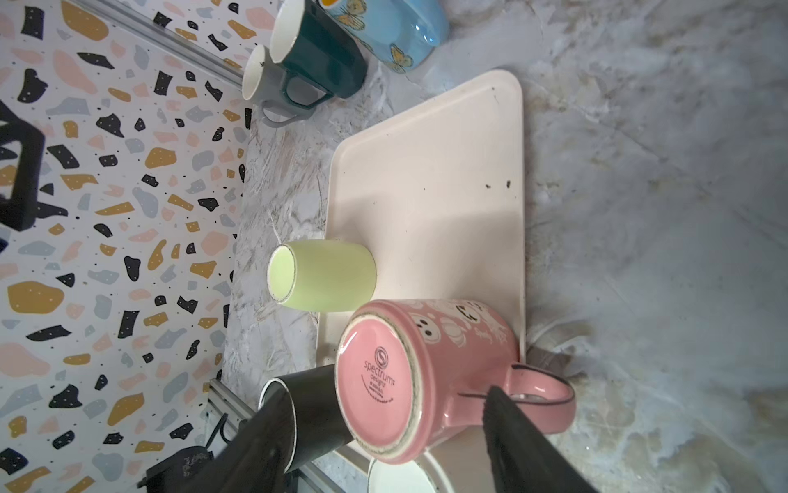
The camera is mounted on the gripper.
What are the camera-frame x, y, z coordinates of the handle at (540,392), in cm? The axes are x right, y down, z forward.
(9.2, 8.4, 16.8)
